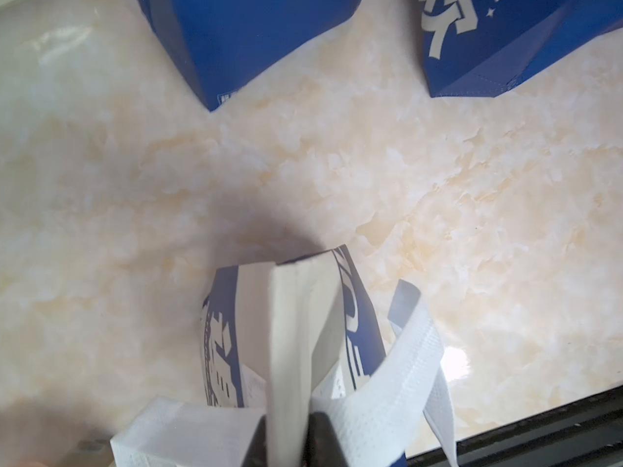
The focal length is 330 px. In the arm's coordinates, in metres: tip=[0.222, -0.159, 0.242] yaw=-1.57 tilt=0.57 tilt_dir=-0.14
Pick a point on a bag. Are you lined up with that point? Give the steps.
Bag: at (503, 18)
Where the gripper would land: (290, 435)
Gap right in the image ≈ 0.182 m
Gap up in the image ≈ 0.235 m
Image right, in the arm's axes = (cos(yaw), sin(yaw)) = (cos(-1.57), sin(-1.57)) = (0.001, -1.000)
Image up, in the arm's axes = (-sin(yaw), cos(yaw)) = (1.000, 0.001)
Move = gap right · image right + gap up · image up = 0.182 · (0.001, -1.000) + 0.235 · (1.000, 0.001) = (0.235, -0.182) m
Target = tip + move = (0.222, -0.159) + (0.235, -0.182) = (0.457, -0.341) m
Distance to move = √(0.235² + (-0.182)²) = 0.297 m
Lined up (within 0.02 m)? 0.297 ≥ 0.02, so no
